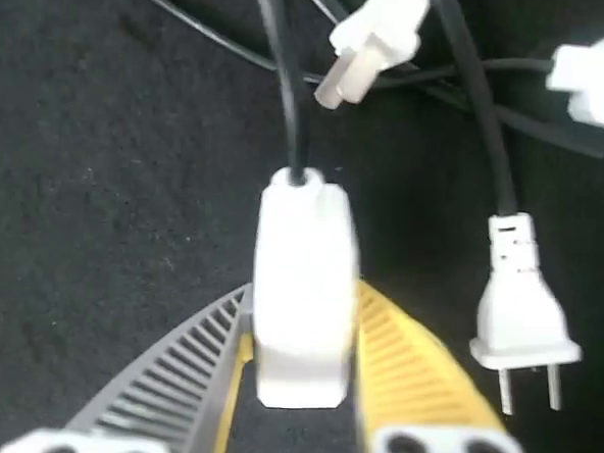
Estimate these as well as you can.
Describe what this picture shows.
A gripper with one grey and one yellow finger is around a white corded block, with other white plugs and dark cables lying on a black surface.
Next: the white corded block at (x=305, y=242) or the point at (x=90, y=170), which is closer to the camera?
The white corded block sits closer.
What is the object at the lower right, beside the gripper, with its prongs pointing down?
A white two-prong plug
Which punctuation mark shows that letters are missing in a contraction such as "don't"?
The apostrophe
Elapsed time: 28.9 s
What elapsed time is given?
28.9 s
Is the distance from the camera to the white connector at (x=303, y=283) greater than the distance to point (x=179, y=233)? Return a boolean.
False
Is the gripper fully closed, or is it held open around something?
Held open around something
